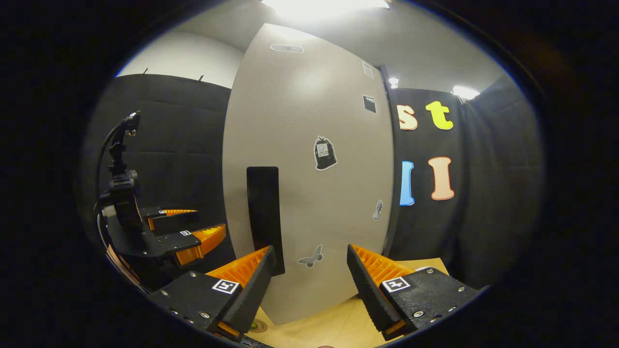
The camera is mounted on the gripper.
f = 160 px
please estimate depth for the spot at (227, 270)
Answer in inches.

3.4 in

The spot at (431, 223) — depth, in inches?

26.0 in

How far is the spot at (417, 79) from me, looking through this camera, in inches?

58.8 in

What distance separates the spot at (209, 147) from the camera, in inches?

29.3 in

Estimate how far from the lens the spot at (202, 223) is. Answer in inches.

25.8 in

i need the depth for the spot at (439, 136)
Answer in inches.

26.5 in

